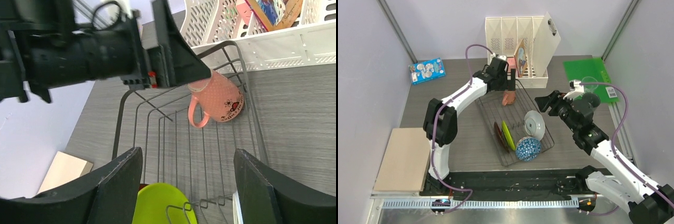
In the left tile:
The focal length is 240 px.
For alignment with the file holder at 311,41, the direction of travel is right.
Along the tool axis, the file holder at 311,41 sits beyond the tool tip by 231 mm.
